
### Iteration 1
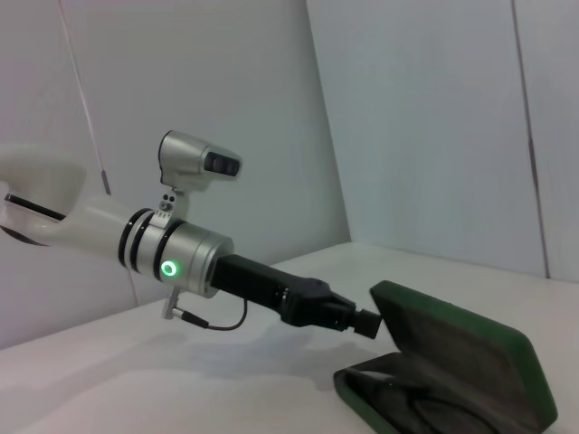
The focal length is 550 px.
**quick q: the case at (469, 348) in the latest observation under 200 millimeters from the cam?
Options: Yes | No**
No


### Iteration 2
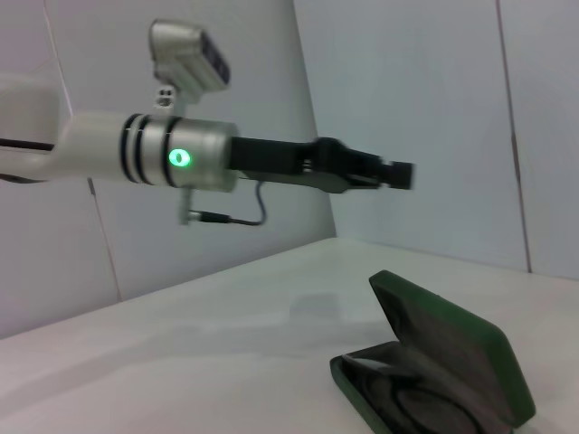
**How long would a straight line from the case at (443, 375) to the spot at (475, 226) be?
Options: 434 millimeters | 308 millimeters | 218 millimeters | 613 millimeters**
308 millimeters


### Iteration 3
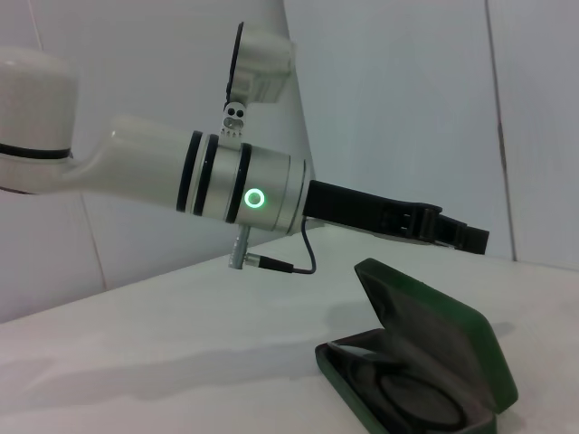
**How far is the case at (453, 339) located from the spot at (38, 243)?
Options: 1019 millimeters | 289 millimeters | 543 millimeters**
543 millimeters

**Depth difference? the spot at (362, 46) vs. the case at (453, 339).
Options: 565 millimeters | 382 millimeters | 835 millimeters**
382 millimeters

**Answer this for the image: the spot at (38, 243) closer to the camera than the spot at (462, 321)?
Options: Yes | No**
No

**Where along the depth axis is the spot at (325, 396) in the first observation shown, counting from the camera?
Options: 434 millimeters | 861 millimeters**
434 millimeters

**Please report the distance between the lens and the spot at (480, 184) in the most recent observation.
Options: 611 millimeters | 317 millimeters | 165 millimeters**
611 millimeters

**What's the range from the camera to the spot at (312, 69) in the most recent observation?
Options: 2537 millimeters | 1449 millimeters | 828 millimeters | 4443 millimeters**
828 millimeters

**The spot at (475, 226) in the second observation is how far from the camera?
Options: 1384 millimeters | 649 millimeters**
649 millimeters

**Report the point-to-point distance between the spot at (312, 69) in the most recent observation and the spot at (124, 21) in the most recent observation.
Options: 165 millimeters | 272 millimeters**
272 millimeters

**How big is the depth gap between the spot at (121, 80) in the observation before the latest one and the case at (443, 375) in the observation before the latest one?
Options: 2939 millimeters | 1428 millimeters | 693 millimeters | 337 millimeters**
337 millimeters

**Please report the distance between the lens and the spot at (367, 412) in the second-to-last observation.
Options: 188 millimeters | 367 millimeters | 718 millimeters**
367 millimeters

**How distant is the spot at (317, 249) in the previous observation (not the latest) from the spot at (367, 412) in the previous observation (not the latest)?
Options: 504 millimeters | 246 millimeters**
504 millimeters

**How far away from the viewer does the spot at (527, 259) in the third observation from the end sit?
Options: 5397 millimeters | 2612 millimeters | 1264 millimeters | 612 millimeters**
612 millimeters

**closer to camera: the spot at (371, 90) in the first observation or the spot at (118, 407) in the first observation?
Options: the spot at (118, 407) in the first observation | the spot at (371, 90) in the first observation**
the spot at (118, 407) in the first observation

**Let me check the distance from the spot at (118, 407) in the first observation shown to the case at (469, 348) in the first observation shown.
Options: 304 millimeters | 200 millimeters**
304 millimeters

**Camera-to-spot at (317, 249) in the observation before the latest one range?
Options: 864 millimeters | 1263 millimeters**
864 millimeters

